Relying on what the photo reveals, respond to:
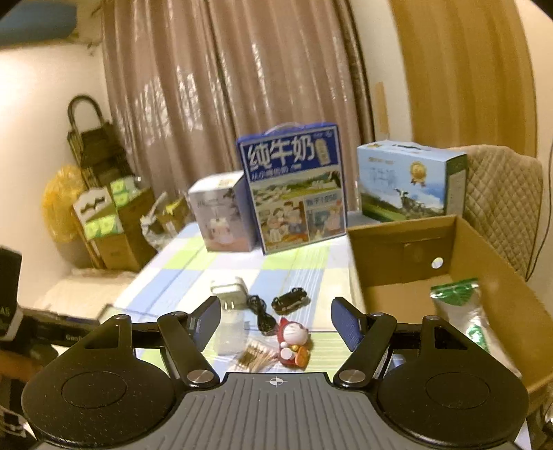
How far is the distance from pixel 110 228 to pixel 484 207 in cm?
153.0

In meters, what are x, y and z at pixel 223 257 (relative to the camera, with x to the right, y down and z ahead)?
(-0.133, 0.046, 0.658)

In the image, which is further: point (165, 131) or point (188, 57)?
point (165, 131)

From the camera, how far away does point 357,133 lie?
4.310 feet

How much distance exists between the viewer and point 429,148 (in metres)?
0.52

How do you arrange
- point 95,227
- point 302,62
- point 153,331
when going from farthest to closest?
1. point 302,62
2. point 95,227
3. point 153,331

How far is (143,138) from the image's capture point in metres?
1.67

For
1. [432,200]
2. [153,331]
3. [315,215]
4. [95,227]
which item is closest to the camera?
[153,331]

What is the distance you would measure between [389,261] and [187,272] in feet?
1.54

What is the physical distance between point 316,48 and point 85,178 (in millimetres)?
1713

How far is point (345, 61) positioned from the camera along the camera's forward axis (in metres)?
1.14

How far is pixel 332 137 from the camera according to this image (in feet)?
1.73

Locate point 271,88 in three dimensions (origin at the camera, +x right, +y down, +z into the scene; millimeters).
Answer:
(-23, -889, 1352)

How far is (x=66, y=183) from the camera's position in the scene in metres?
1.21

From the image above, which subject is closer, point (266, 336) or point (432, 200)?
point (266, 336)

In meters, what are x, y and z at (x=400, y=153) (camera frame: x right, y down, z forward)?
(0.284, -0.196, 0.518)

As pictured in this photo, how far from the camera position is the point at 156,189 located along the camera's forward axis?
1834 mm

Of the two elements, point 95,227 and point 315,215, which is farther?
point 95,227

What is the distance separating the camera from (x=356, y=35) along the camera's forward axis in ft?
3.42

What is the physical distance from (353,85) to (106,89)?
192.9cm

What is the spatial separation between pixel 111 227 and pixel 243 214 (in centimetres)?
88.4

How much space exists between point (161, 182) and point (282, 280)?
1624mm

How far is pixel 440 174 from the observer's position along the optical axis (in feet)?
1.44
